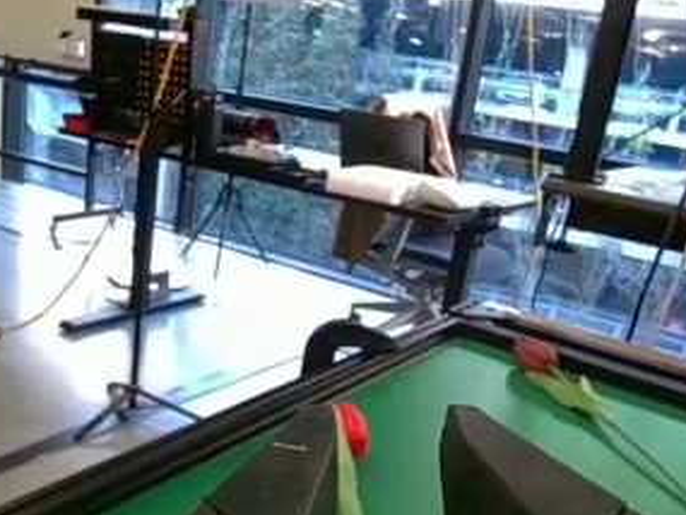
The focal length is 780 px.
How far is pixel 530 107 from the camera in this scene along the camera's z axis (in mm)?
3414

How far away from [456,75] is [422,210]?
1.32m

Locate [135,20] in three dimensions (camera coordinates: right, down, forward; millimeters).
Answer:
(-660, -751, 2505)

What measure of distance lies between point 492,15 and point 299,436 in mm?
3548

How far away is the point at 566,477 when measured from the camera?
7.9 cm

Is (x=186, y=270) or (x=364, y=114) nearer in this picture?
(x=364, y=114)

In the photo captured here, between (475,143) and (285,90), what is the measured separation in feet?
3.07

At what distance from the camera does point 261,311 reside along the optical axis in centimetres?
350.7

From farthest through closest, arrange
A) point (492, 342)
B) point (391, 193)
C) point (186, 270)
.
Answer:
point (186, 270)
point (391, 193)
point (492, 342)

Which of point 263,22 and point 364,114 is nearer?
point 364,114

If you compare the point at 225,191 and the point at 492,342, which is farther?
the point at 225,191

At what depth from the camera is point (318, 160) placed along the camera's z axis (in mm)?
2726

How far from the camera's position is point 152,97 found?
98.40 inches

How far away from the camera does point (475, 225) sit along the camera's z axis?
2.47m

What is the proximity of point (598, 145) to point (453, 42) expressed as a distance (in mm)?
2436

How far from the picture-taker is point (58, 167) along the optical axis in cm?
456.2

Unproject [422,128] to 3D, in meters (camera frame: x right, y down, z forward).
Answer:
(0.270, -0.439, 2.721)

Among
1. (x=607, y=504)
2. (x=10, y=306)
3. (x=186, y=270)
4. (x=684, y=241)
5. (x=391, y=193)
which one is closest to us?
(x=607, y=504)

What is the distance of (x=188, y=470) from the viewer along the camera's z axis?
478 millimetres

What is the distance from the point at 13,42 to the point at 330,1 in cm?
183.2

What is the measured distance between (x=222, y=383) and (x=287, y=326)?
2.222 feet

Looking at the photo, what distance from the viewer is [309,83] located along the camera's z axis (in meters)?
3.70

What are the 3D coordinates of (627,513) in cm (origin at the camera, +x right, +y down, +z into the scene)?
(2.6, 2.4, 7.1)
